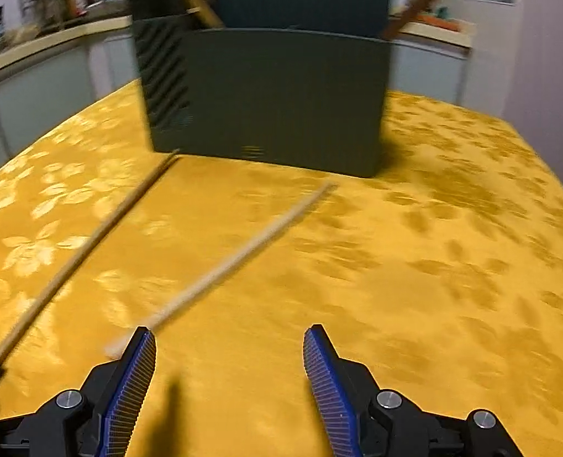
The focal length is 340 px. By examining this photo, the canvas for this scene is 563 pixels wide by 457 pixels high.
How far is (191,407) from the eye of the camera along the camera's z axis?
12.5cm

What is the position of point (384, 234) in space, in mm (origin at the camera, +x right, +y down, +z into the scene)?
(69, 3, 221)

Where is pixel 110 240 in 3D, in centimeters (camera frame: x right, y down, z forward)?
(-11.1, 0.7, 20.3)

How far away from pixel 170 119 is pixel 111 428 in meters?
0.263

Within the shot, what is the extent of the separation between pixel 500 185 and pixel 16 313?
1.361 ft

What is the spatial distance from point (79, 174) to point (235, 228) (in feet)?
0.561

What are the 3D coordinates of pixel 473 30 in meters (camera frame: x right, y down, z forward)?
(0.562, -0.556, 0.726)

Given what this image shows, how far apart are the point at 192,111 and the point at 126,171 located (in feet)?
0.256

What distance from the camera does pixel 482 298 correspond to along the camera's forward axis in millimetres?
181

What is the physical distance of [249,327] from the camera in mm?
160

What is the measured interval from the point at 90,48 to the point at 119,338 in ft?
3.799

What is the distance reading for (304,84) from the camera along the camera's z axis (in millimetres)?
236

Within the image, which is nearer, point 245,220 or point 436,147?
point 245,220

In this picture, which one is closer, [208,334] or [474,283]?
[208,334]

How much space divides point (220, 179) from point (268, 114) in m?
0.064

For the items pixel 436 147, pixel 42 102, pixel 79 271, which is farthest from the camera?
pixel 42 102

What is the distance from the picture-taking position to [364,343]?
15.6 cm

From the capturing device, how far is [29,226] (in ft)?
0.695

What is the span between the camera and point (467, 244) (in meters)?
0.219

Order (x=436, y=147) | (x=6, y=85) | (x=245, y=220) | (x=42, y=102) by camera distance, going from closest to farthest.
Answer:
(x=245, y=220) < (x=436, y=147) < (x=6, y=85) < (x=42, y=102)

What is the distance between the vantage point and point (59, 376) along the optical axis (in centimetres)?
12.6

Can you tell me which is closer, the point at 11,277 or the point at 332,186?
the point at 11,277

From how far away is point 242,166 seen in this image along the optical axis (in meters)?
0.280
